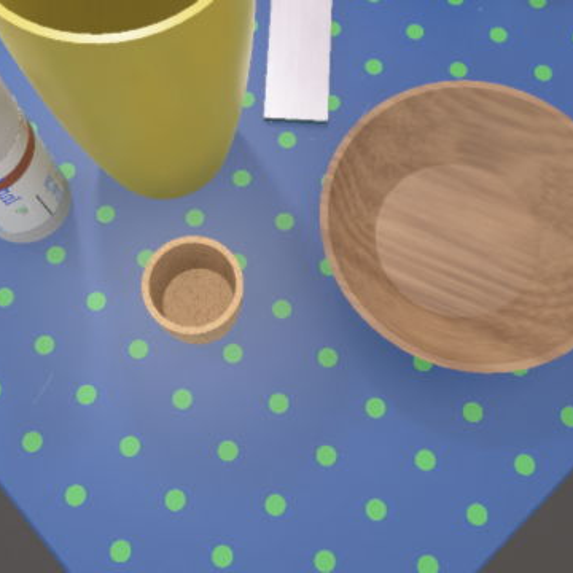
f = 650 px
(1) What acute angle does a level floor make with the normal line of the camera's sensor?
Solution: Approximately 75 deg
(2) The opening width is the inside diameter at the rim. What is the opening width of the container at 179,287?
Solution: Approximately 1.5 in
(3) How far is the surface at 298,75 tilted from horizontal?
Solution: Approximately 0 deg
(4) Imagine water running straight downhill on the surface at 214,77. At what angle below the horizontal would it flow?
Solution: Approximately 88 deg
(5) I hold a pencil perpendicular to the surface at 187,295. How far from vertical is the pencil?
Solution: Approximately 0 deg
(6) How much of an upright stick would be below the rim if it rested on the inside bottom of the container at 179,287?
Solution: Approximately 1.4 in
